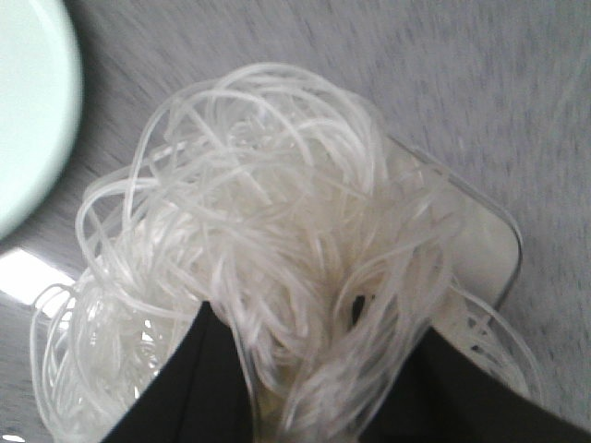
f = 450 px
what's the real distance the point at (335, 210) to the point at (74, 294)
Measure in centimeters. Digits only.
15.9

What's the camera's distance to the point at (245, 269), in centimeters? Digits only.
11.1

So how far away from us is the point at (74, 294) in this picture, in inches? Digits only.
8.8

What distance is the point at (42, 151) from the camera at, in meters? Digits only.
0.224

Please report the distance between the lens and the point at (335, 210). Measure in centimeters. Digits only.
12.6

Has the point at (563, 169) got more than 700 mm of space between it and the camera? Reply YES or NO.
NO

